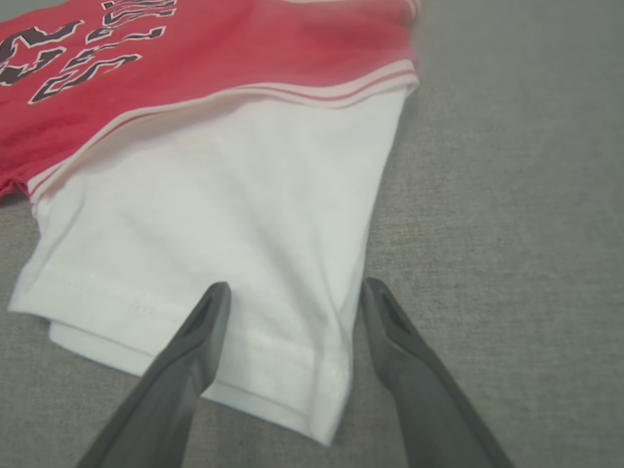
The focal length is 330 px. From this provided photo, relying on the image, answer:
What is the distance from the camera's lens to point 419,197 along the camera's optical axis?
0.372 feet

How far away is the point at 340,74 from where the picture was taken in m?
0.138

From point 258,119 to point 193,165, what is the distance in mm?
30

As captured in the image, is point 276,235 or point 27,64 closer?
point 276,235

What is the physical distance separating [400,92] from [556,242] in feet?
0.241

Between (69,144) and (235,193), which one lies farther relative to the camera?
(69,144)

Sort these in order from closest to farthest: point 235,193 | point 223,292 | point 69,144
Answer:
point 223,292 < point 235,193 < point 69,144

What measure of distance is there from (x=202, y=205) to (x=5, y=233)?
0.094 metres

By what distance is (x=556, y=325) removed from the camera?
8.8cm

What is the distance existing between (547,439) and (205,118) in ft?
0.489

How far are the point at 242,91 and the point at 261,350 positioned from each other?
0.328 ft

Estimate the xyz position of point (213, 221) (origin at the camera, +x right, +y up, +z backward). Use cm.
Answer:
(-3.5, 0.4, -11.4)

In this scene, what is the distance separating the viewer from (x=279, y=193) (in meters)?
0.112

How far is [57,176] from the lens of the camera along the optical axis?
0.410 ft

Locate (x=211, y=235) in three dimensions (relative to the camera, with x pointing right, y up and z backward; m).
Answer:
(-0.035, 0.000, -0.112)

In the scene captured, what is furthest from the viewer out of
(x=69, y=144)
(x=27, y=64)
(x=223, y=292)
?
(x=27, y=64)

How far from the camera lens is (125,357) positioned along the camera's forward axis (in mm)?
100

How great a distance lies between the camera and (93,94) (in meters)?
0.154

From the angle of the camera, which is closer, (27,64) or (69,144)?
(69,144)

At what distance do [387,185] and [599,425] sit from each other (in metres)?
0.086

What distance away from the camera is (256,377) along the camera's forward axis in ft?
0.299

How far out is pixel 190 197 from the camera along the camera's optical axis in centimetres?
11.9

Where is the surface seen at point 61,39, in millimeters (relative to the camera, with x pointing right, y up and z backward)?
(-178, 139, -229)
